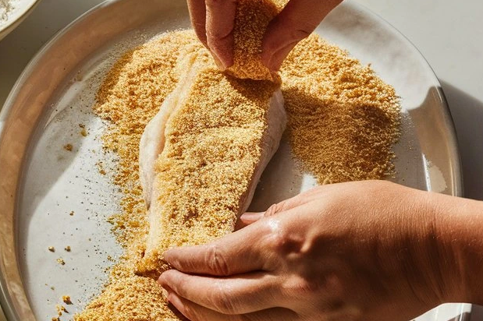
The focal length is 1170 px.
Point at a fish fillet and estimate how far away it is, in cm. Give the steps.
Pixel: (205, 155)
Edge pixels: (156, 273), (236, 79)
Span in the image = √((236 − 156)² + (273 − 79)²) = 210 px
Real span ≈ 11.0 cm
Depth = focal length × real span ÷ span in the image = 1170 × 11.0 ÷ 210 = 61.3 cm
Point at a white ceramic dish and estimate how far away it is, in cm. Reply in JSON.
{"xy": [91, 195], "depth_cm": 61.9}
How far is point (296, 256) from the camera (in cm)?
52.9
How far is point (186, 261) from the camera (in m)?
0.568
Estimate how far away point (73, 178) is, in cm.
62.4
